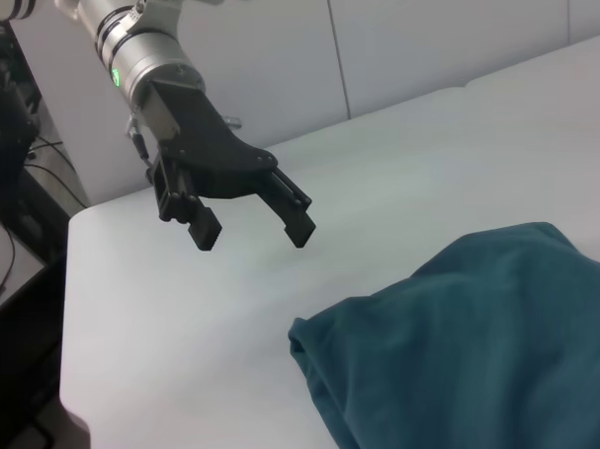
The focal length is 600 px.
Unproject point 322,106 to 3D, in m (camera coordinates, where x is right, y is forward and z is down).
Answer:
(0.034, 0.884, -0.175)

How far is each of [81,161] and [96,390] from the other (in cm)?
41.7

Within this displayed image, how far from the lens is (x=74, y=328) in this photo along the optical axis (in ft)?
1.889

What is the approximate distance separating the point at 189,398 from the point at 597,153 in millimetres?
480

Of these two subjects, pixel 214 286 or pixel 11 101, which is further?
pixel 11 101

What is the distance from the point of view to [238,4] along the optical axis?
784 millimetres

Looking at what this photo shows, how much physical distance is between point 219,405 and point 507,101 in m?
0.584

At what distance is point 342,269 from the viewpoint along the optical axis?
557 mm

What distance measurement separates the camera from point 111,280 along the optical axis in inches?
25.22

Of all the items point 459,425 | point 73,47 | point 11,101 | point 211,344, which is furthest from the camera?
point 11,101

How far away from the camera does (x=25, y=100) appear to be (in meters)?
1.613

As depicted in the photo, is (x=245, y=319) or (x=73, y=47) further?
(x=73, y=47)

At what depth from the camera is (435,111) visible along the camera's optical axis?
843 mm

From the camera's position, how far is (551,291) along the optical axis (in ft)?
1.448

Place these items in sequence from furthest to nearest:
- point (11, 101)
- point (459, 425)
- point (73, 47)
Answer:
1. point (11, 101)
2. point (73, 47)
3. point (459, 425)

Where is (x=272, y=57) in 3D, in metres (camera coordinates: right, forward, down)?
(-0.038, 0.830, -0.231)

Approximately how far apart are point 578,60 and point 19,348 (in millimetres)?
845

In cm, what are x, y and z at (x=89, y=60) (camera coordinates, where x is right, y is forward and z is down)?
(-26.4, 76.2, -20.6)

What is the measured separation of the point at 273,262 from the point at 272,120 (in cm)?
33.4

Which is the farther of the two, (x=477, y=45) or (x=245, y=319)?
(x=477, y=45)

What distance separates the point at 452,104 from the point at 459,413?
572mm

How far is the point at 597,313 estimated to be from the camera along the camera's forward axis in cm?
41.4

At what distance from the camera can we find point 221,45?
31.57 inches
